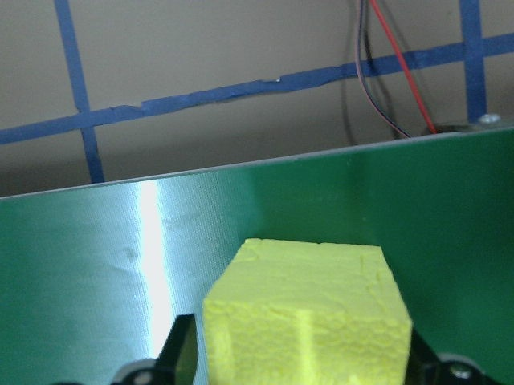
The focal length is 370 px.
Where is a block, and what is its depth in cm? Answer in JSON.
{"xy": [299, 313], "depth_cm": 11.3}
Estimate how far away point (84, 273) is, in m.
0.186
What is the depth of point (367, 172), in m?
0.155
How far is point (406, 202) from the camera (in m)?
0.155
